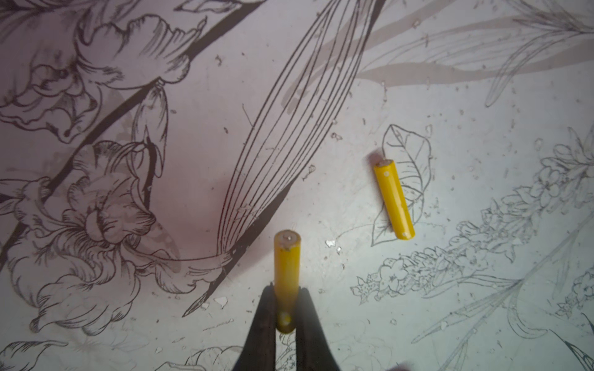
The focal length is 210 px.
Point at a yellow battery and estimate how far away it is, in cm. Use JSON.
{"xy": [286, 257], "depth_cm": 7.8}
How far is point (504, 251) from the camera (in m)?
0.14
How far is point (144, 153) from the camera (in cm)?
10.5
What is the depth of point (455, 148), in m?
0.12
